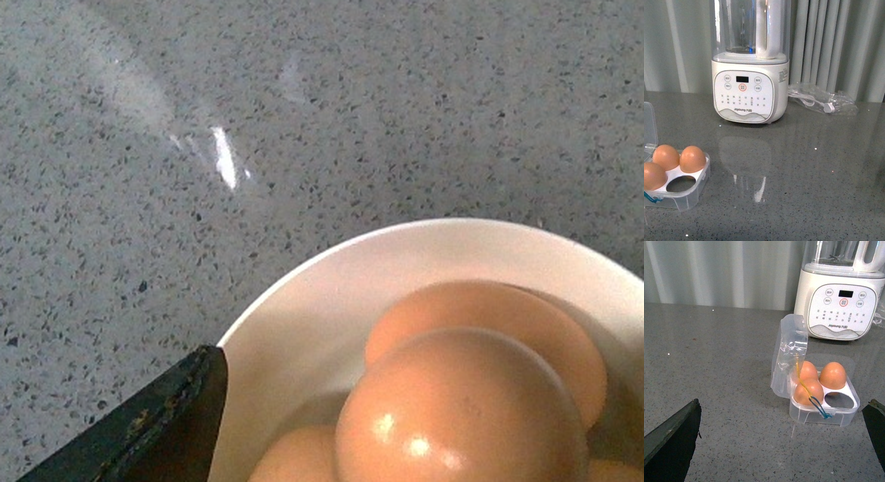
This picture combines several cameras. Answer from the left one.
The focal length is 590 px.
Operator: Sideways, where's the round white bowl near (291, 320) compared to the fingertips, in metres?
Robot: 0.036 metres left
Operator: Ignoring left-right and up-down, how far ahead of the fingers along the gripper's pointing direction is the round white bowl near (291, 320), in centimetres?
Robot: Around 3.4 centimetres
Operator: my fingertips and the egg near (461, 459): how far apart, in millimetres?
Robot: Around 19 millimetres
